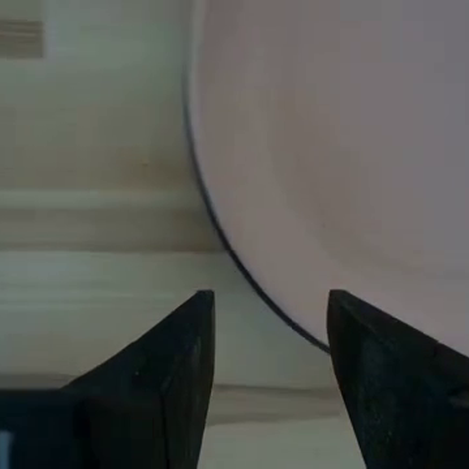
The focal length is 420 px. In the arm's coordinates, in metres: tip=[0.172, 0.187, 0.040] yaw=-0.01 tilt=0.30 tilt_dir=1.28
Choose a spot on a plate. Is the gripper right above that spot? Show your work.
Plate: pixel (422, 129)
Spot straight below the gripper: (253, 279)
Gap right in the image: about 0.064 m
Gap up in the image: about 0.057 m
Image right, in the arm's axes = (cos(yaw), sin(yaw)) = (cos(-0.01), sin(-0.01)) = (1.000, -0.010)
Image up, in the arm's axes = (-sin(yaw), cos(yaw)) = (0.010, 1.000)
Move = gap right * image right + gap up * image up = 0.064 * (1.000, -0.010) + 0.057 * (0.010, 1.000) = (0.065, 0.056) m
Goal = tip + move = (0.172, 0.187) + (0.065, 0.056) = (0.237, 0.243) m
Distance to move = sqrt(0.065^2 + 0.056^2) = 0.086 m
Lined up (within 0.02 m)? 0.086 >= 0.02, so no
